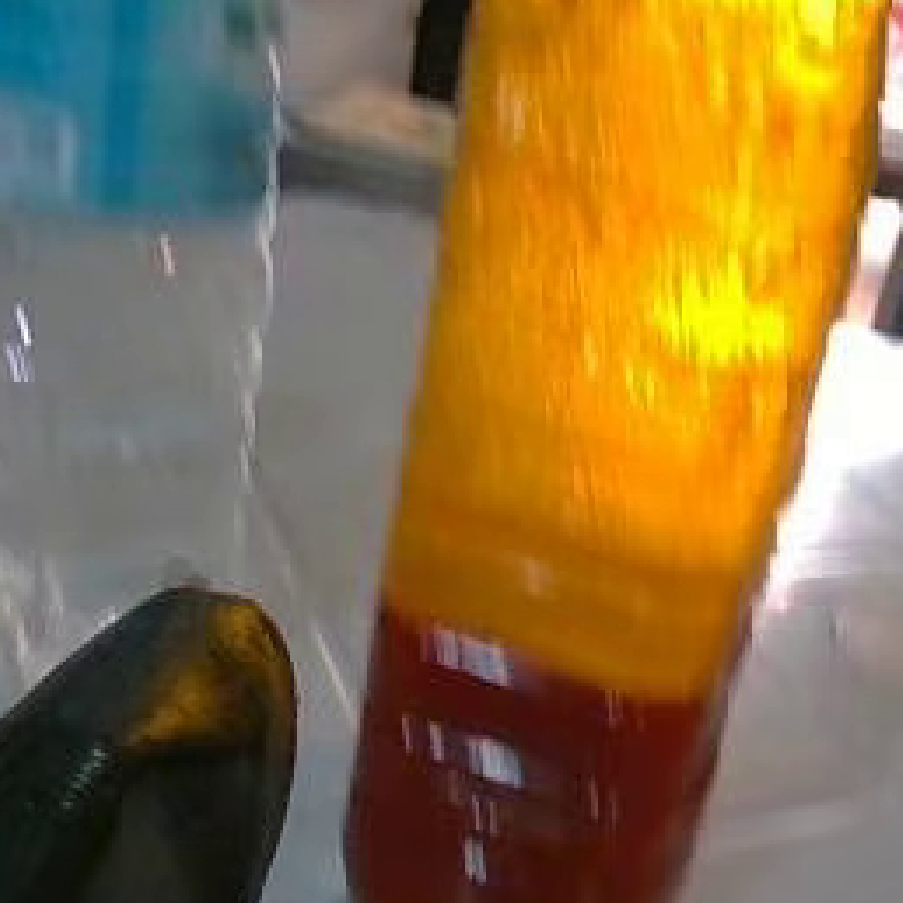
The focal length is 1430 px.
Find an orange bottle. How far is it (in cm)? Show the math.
Position in the image: (610, 358)
Edges: (424, 336), (815, 396)
Apparent span = √((815 − 424)² + (396 − 336)²) = 396 px
Physical span ≈ 5.5 cm
Distance = focal length × physical span ÷ apparent span = 1430 × 5.5 ÷ 396 = 19.9 cm
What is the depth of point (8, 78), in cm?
21.9
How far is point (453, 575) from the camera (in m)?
0.204
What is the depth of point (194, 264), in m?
0.238
